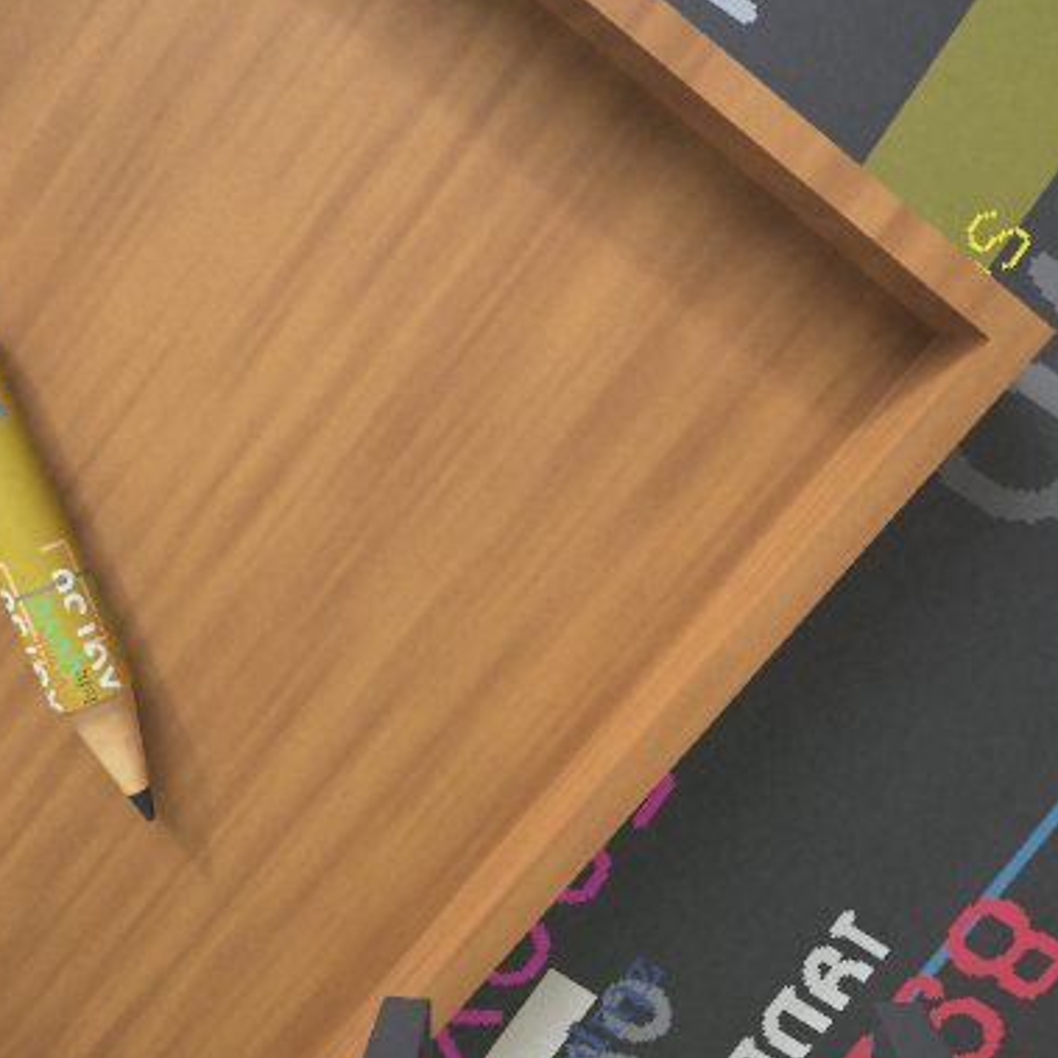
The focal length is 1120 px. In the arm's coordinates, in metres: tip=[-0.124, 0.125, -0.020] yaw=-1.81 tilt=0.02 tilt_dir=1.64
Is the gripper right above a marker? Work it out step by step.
Marker: at (23, 534)
Where the gripper would land: (633, 808)
Offset right in the image ≈ -0.094 m
Offset up in the image ≈ 0.050 m
Image right, in the arm's axes = (cos(yaw), sin(yaw)) = (cos(-1.81), sin(-1.81)) = (-0.237, -0.972)
Image up, in the arm's axes = (-sin(yaw), cos(yaw)) = (0.972, -0.237)
Move = offset right × image right + offset up × image up = -0.094 × (-0.237, -0.972) + 0.050 × (0.972, -0.237) = (0.071, 0.080) m
New position = tip + move = (-0.124, 0.125) + (0.071, 0.080) = (-0.053, 0.205) m
Length of the move = √(0.071² + 0.080²) = 0.107 m
Lined up (within 0.02 m)? 0.107 ≥ 0.02, so no
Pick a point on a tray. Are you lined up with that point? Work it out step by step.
Tray: at (288, 428)
Where the gripper would land: (633, 808)
Offset right in the image ≈ -0.056 m
Offset up in the image ≈ 0.065 m
Image right, in the arm's axes = (cos(yaw), sin(yaw)) = (cos(-1.81), sin(-1.81)) = (-0.237, -0.972)
Image up, in the arm's axes = (-sin(yaw), cos(yaw)) = (0.972, -0.237)
Move = offset right × image right + offset up × image up = -0.056 × (-0.237, -0.972) + 0.065 × (0.972, -0.237) = (0.076, 0.039) m
New position = tip + move = (-0.124, 0.125) + (0.076, 0.039) = (-0.048, 0.164) m
Length of the move = √(0.076² + 0.039²) = 0.085 m
Lined up (within 0.02 m)? 0.085 ≥ 0.02, so no
